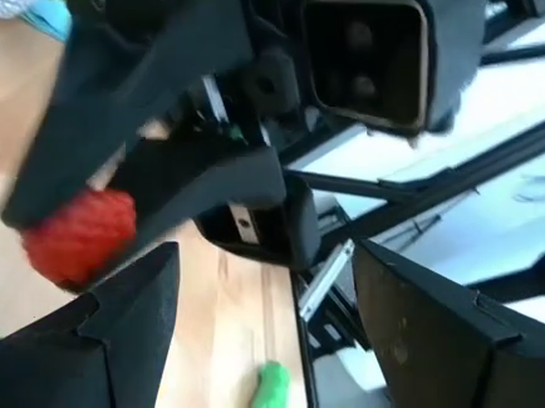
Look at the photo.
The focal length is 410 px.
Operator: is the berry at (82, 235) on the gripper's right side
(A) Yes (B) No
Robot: (B)
